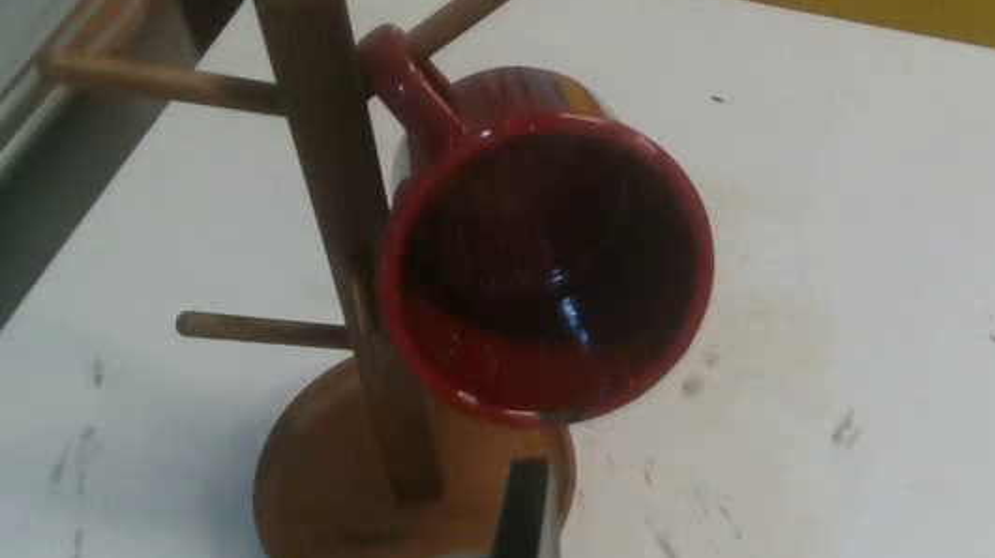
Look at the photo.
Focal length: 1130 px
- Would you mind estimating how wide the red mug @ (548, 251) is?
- Roughly 9.1 cm
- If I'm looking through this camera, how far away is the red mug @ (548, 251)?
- Roughly 40.6 cm
